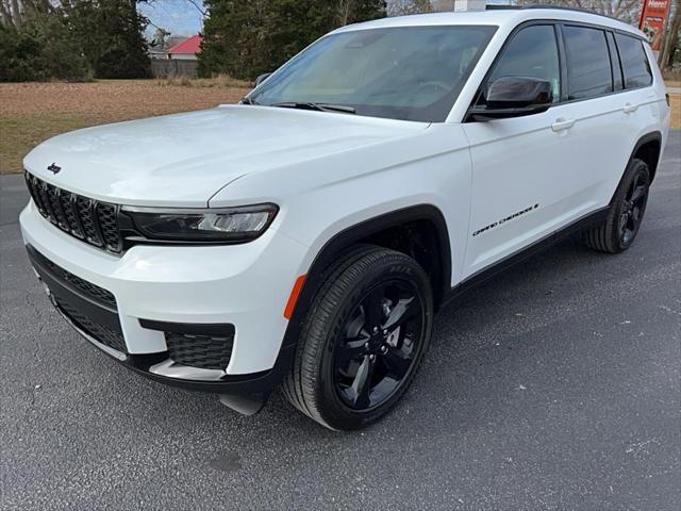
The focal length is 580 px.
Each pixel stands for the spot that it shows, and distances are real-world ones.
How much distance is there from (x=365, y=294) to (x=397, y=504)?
32.8 inches

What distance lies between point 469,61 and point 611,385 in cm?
187

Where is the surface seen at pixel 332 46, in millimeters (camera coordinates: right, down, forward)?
(-53, -1389, 3863)

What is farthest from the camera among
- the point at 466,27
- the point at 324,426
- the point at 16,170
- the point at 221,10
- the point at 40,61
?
the point at 221,10

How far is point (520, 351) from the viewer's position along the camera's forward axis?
134 inches

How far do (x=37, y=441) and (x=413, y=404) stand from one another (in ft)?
5.73

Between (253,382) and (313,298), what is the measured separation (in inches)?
15.5

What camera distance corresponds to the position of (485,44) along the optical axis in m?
3.11

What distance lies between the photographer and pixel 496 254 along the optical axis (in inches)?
130

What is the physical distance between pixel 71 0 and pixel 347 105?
41.2m

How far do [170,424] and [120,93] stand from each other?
2157 cm

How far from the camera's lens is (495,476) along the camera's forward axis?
7.97ft

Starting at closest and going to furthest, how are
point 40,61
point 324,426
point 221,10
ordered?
point 324,426
point 40,61
point 221,10

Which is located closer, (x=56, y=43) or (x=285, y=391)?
(x=285, y=391)

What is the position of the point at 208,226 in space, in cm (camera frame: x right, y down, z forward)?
(-46, -10, 203)

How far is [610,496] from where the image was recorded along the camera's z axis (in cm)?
232

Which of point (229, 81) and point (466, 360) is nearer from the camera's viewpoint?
point (466, 360)

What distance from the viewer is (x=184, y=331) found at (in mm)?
2078

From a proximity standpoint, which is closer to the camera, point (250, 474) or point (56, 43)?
point (250, 474)

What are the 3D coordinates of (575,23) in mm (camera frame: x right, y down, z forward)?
(1583, -1562, 3926)

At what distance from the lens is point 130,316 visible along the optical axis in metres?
2.09

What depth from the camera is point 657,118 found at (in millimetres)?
4977

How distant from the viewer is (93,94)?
2119cm
